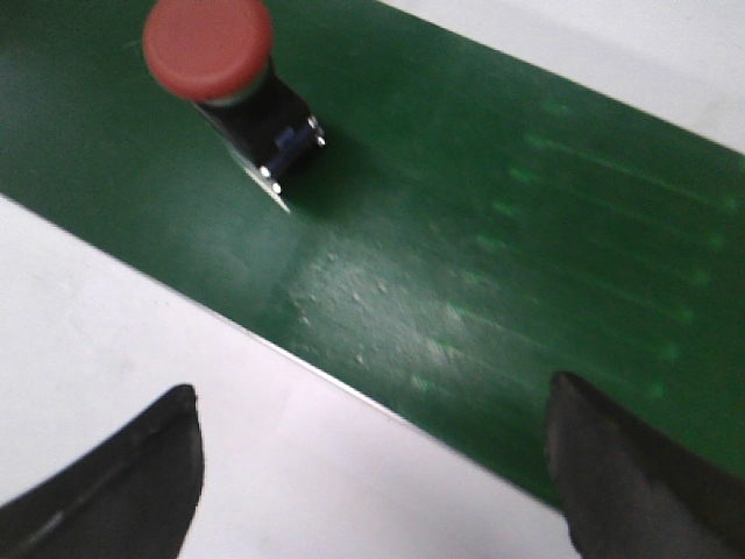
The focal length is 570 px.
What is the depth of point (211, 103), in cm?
17.8
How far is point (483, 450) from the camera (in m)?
0.208
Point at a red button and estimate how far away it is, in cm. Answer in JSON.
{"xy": [207, 47], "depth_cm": 16.1}
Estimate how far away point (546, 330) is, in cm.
21.5
